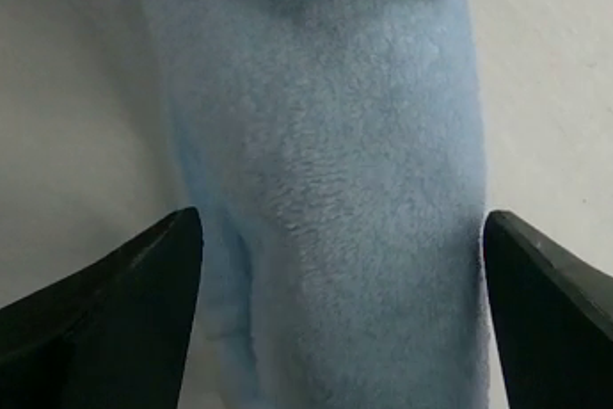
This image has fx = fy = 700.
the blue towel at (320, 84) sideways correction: 0.4 centimeters left
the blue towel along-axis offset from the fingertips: 1.7 centimeters
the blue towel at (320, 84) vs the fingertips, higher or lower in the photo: higher
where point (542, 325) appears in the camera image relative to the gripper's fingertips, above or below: below
